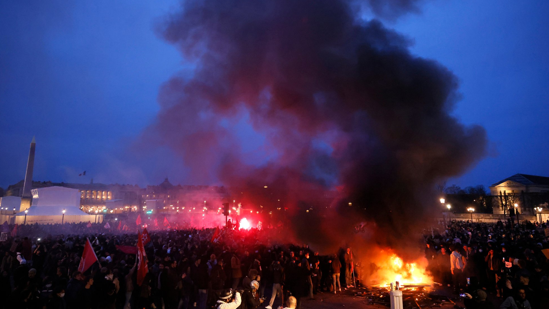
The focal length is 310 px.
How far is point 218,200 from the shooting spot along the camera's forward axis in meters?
65.1

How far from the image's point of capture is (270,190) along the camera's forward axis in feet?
105

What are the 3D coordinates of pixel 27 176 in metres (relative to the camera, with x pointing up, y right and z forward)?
(-3.64, -40.47, 50.80)

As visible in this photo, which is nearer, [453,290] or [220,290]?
[220,290]

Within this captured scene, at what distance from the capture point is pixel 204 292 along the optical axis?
894 centimetres

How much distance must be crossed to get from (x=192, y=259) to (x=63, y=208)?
117 ft

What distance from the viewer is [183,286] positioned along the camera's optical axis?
8.70 meters

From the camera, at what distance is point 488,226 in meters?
33.3

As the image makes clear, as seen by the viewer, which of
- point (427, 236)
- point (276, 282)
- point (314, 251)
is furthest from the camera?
point (427, 236)

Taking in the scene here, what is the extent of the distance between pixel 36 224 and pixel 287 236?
849 inches

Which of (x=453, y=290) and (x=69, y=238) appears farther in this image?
(x=69, y=238)

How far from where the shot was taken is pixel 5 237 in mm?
18938

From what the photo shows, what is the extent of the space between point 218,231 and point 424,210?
11107 millimetres

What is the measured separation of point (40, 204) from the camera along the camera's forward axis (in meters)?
36.6

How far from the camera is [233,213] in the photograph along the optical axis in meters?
42.0

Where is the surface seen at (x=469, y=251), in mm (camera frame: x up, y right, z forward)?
(-3820, 7649, 11858)

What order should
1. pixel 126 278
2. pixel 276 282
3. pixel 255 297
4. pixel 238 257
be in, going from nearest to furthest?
pixel 255 297 < pixel 126 278 < pixel 276 282 < pixel 238 257

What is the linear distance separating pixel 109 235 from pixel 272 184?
14285mm

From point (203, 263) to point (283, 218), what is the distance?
23265 mm

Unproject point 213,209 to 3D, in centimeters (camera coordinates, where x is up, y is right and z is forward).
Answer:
(-1022, -1129, 5696)

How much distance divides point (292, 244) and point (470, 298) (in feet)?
43.1

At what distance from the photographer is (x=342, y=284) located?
12.0m

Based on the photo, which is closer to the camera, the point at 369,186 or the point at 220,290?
the point at 220,290
